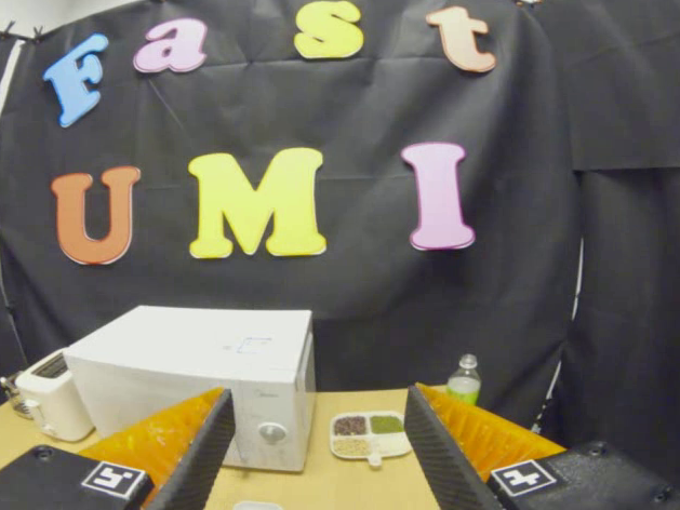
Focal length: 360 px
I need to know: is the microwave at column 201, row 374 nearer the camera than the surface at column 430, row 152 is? yes
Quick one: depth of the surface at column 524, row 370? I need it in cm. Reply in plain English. The surface at column 524, row 370 appears at a camera distance of 92.2 cm.
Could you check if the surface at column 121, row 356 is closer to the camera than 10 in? no
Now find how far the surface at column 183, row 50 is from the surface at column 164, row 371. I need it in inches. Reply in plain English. Between the surface at column 164, row 371 and the surface at column 183, row 50, the distance is 37.0 in.
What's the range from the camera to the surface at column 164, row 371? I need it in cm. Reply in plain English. The surface at column 164, row 371 sits 43.0 cm from the camera.
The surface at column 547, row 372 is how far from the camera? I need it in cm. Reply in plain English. The surface at column 547, row 372 lies at roughly 93.1 cm from the camera.
